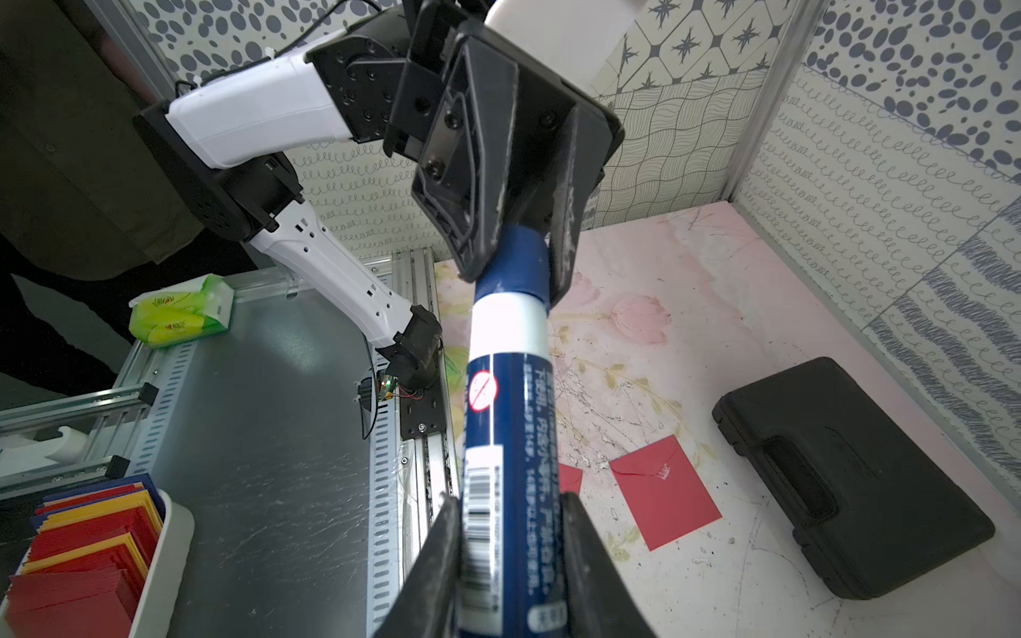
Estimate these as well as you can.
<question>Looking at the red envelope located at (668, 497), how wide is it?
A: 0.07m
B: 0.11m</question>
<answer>B</answer>
